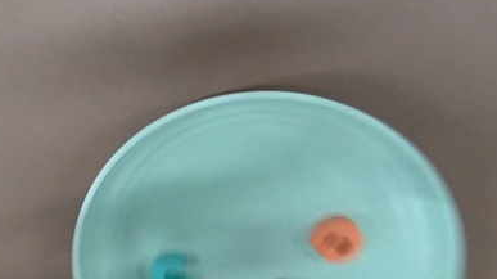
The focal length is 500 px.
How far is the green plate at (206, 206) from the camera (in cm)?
25.3
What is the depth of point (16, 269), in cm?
29.3
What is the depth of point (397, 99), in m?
0.241
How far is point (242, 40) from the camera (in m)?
0.236
